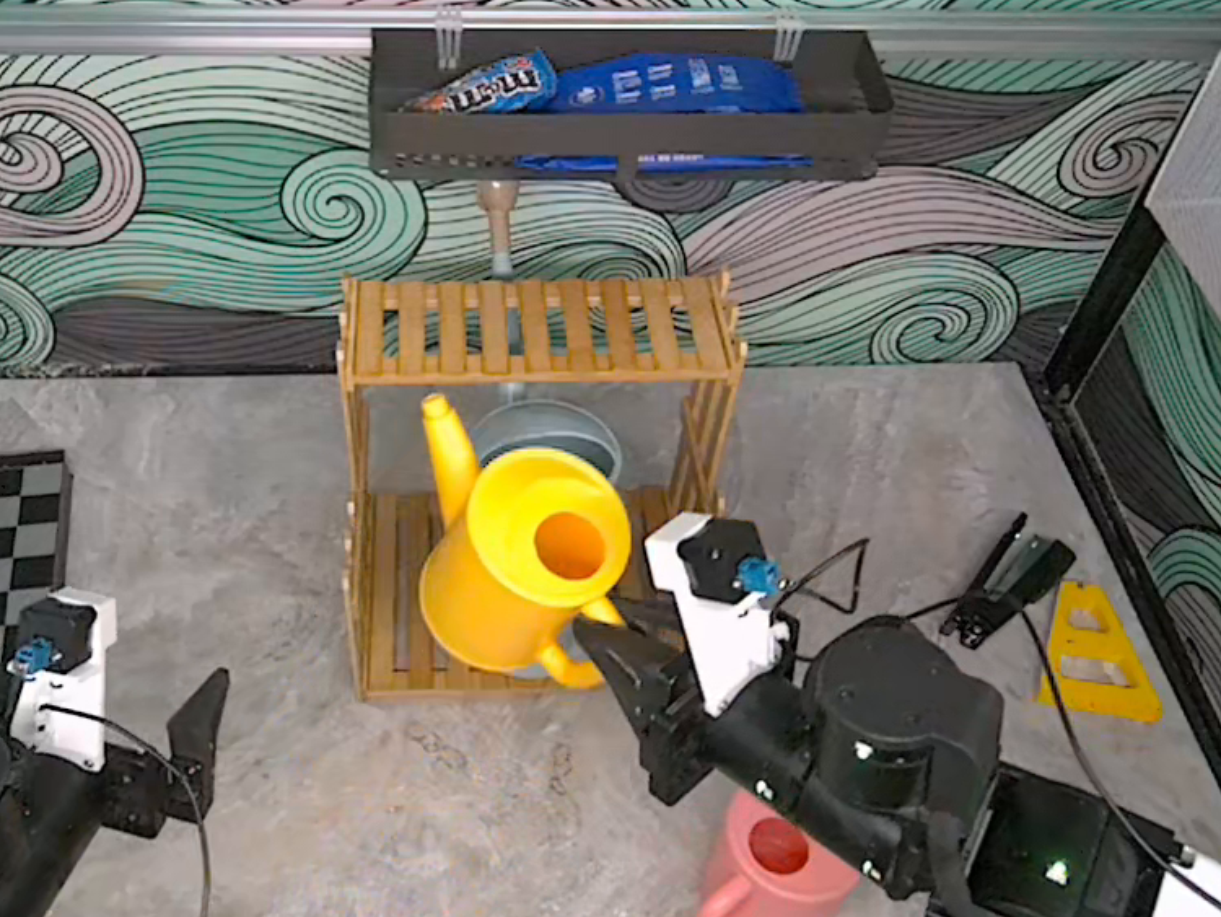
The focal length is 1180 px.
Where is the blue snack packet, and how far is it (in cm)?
(767, 83), 94.2 cm
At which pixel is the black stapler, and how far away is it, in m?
(1031, 565), 1.050 m
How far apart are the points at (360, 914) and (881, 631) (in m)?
0.520
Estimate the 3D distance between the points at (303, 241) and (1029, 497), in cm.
74.6
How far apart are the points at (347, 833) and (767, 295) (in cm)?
68.0
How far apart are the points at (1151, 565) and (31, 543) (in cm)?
105.1
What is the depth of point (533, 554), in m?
0.637
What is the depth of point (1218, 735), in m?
1.025
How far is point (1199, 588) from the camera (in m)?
1.068
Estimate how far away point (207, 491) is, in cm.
114.1
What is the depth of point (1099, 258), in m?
1.161
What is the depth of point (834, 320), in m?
1.231
